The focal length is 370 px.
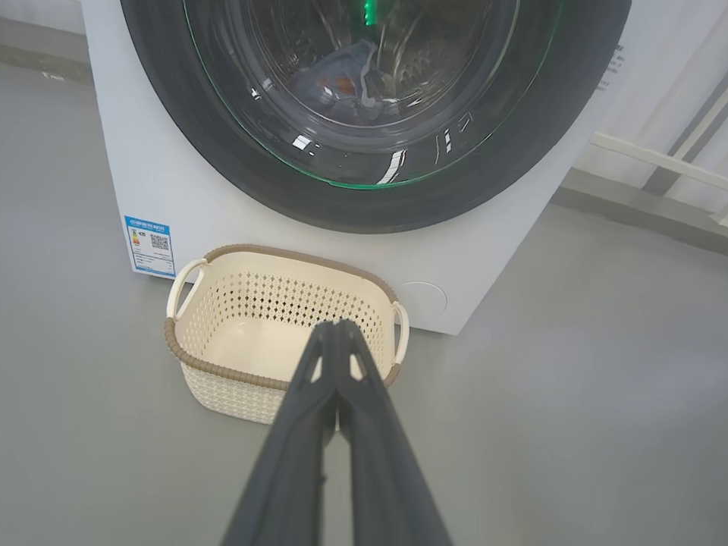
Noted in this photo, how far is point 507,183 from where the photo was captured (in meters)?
0.419

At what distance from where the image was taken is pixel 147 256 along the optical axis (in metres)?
0.545

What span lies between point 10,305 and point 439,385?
2.095 feet

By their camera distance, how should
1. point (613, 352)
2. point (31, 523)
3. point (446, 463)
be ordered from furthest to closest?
point (613, 352)
point (446, 463)
point (31, 523)

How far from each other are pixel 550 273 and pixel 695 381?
35.5 cm

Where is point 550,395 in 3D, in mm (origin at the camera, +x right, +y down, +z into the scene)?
(315, 208, 642)

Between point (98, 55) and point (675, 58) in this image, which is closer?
point (98, 55)

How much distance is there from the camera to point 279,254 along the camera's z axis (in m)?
0.531

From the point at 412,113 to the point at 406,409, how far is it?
1.331ft

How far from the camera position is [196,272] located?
0.525 m

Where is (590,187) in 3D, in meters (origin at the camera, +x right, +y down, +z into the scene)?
(0.797, -0.300, 1.323)

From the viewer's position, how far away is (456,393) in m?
0.590

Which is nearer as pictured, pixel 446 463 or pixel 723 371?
pixel 446 463

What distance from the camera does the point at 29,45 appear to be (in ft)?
2.795

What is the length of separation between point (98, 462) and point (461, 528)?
423 mm

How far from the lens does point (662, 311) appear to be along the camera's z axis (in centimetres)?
94.3

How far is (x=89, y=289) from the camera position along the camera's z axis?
0.543 meters

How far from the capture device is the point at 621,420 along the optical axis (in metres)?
0.646

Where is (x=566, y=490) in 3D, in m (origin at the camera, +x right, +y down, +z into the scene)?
(0.280, 0.301, 0.522)

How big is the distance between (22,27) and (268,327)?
114.3cm

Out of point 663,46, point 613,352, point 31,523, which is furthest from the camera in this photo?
point 663,46

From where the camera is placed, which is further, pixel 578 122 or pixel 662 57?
pixel 662 57

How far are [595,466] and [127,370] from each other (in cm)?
68.2
